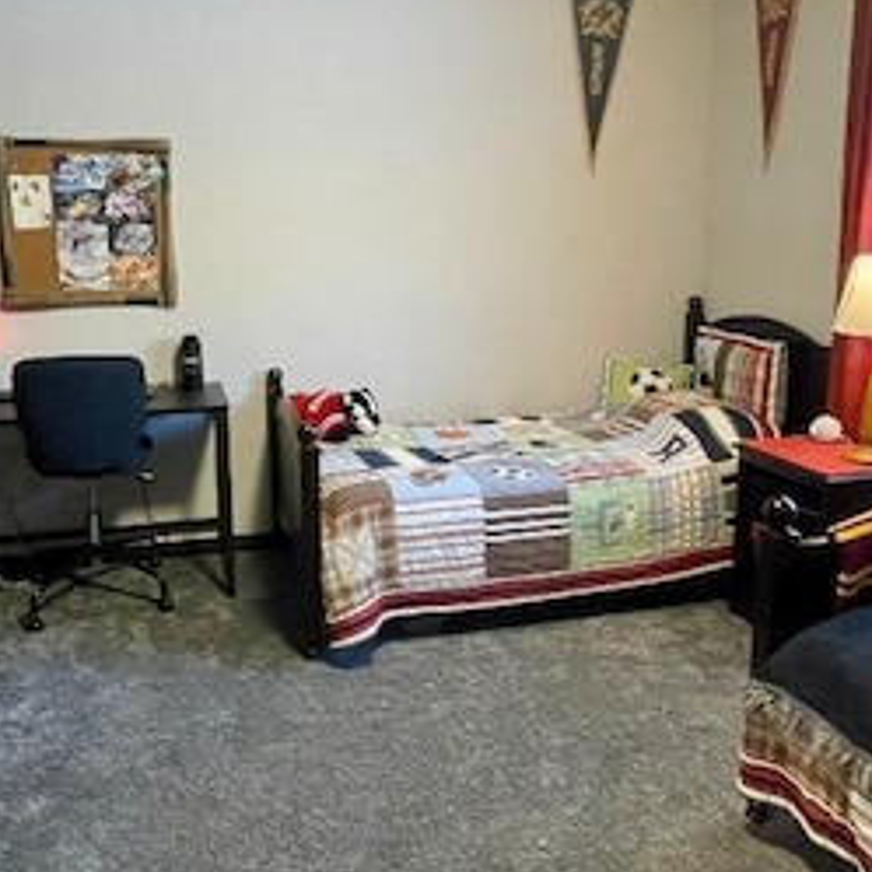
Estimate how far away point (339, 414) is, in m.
3.61
